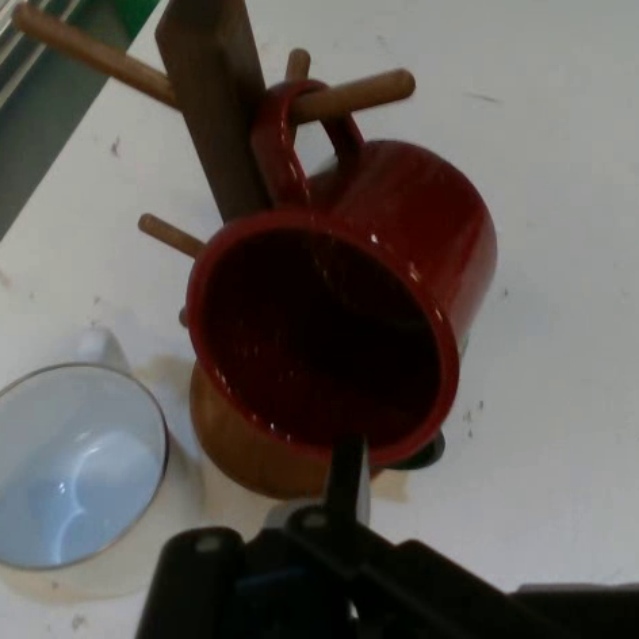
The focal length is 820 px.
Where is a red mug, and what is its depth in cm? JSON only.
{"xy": [335, 301], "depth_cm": 35.9}
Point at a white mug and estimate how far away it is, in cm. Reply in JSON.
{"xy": [79, 479], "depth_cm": 50.8}
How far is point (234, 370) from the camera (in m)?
0.30
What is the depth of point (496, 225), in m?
0.59
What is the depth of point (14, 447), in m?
0.46
